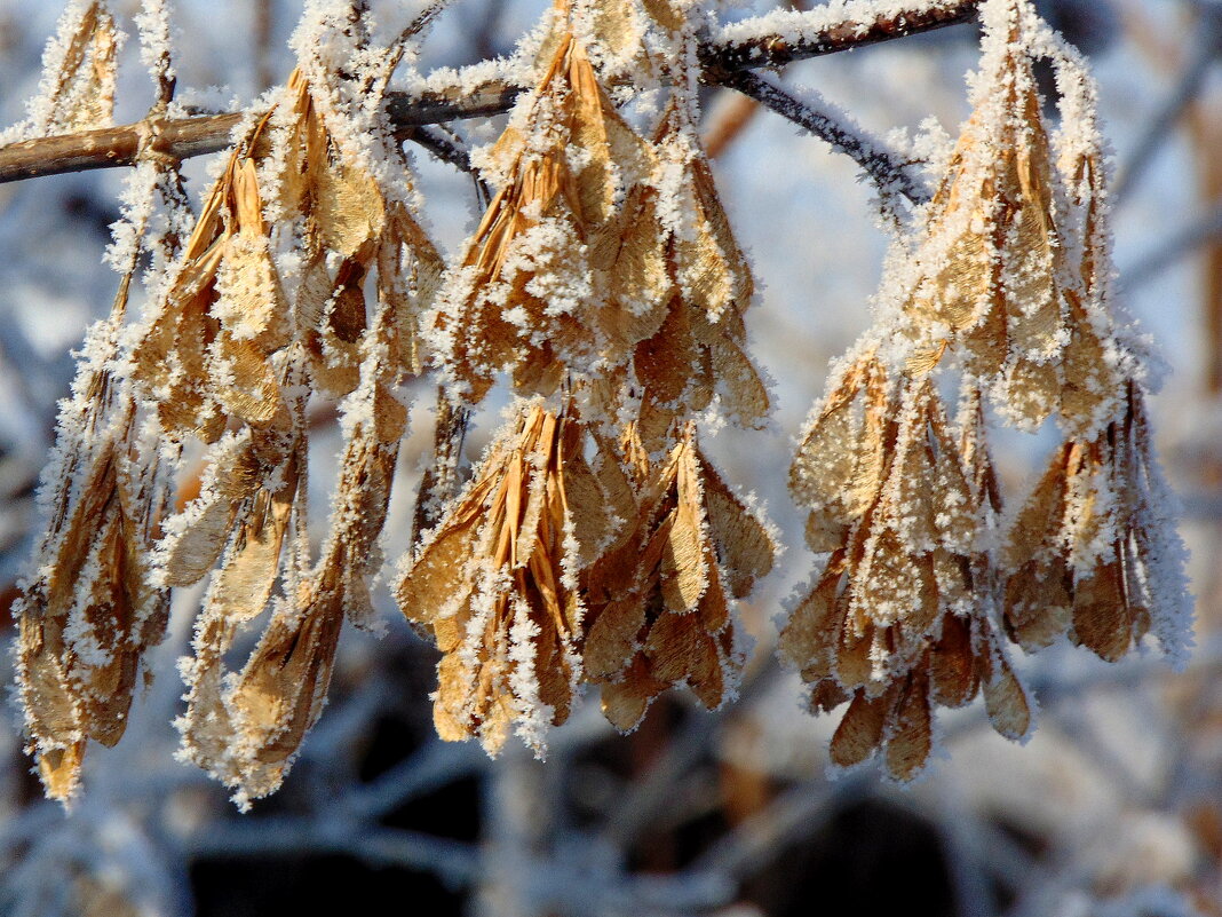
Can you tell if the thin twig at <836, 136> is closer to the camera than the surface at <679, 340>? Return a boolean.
False
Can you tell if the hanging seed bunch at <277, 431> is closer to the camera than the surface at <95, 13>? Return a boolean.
True
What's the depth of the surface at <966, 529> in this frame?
Its depth is about 25.3 cm.
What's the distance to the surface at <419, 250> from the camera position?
24.3 cm from the camera.
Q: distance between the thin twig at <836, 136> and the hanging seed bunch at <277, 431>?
11.0 cm or so.
